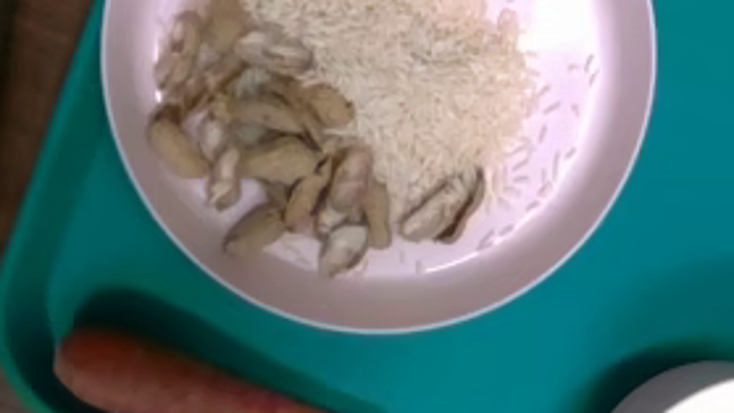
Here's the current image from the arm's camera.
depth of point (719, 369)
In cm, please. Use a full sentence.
Looking through the camera, point (719, 369) is about 32.1 cm away.
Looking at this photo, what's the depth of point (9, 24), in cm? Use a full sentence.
Point (9, 24) sits 29.3 cm from the camera.
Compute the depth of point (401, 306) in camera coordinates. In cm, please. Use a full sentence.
The depth at point (401, 306) is 30.9 cm.
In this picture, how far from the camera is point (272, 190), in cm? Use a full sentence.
In this image, the depth of point (272, 190) is roughly 29.8 cm.
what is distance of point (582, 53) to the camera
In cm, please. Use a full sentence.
The range from the camera to point (582, 53) is 30.5 cm.
